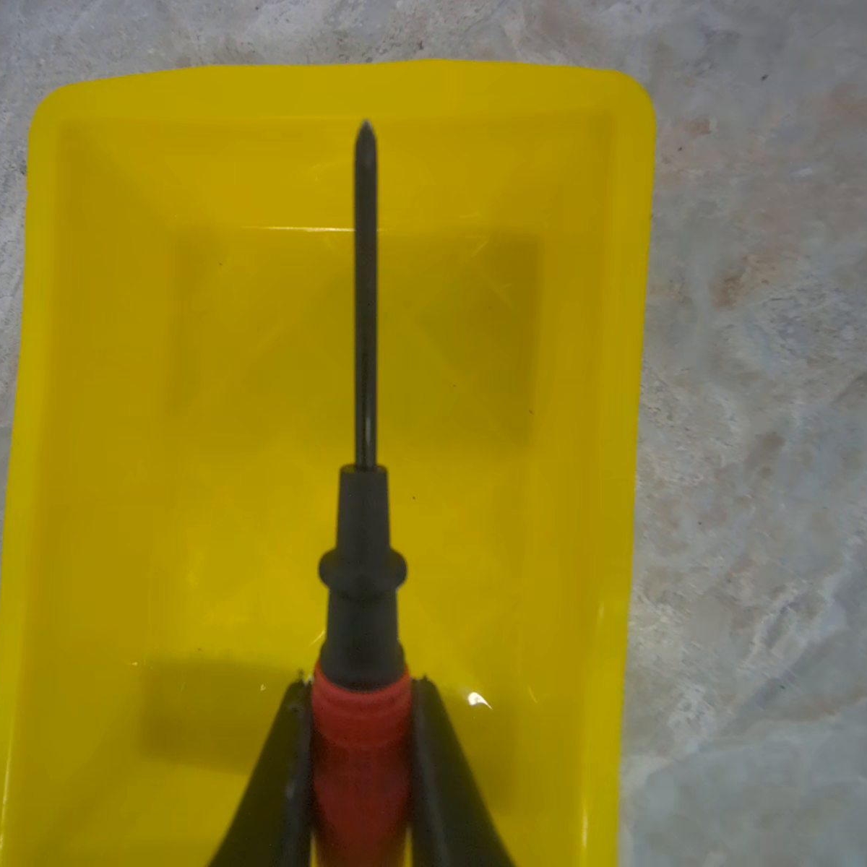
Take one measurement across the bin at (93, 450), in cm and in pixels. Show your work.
Real size ≈ 18.0 cm
Edge pixels: (11, 453), (635, 486)
Apparent size = √((635 − 11)² + (486 − 453)²) = 625 px
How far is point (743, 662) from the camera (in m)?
0.189
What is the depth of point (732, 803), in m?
0.188
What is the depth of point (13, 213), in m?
0.234
